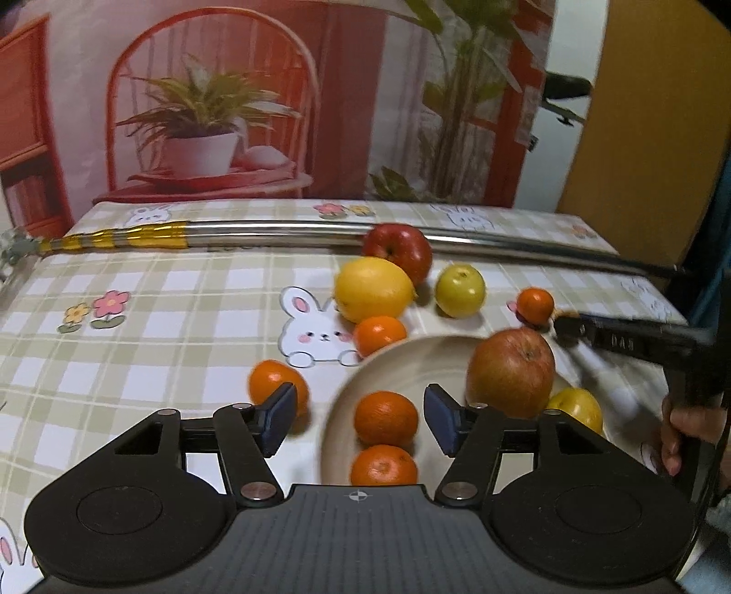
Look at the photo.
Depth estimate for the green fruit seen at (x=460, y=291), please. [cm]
27.7cm.
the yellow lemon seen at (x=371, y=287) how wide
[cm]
6.1cm.
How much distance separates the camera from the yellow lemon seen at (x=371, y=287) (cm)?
25.0cm.
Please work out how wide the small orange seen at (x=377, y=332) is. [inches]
0.9in.
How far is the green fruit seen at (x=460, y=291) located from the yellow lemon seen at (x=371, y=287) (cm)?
8.1cm.
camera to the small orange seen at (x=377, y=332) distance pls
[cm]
23.5cm.
